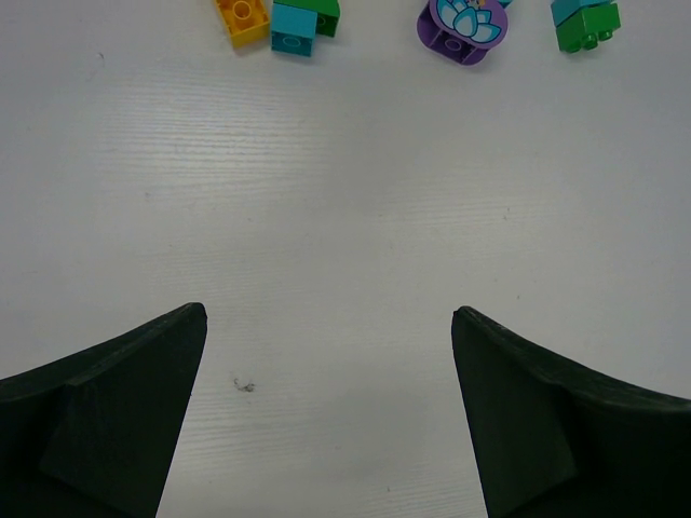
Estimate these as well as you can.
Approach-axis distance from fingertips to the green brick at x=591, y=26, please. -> 268mm
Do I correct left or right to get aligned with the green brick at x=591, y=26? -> Right
